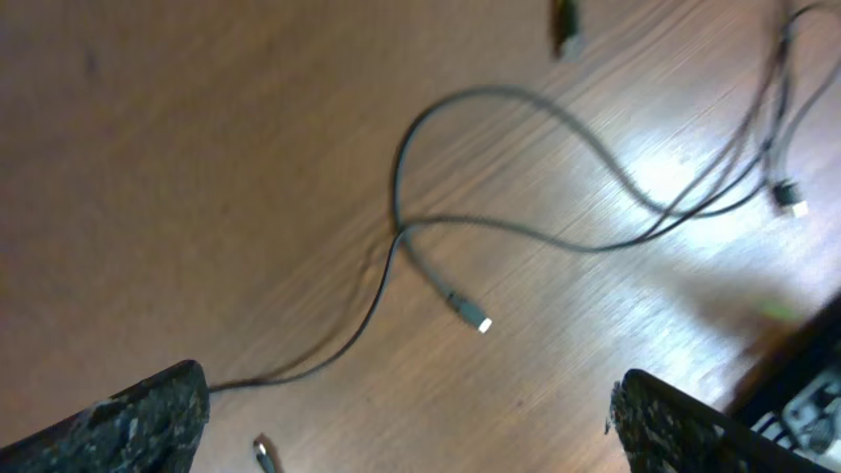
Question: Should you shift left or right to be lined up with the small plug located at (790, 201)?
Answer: Right

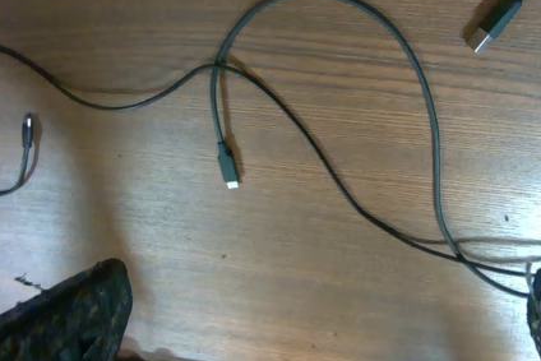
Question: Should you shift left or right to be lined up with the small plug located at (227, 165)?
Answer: Left

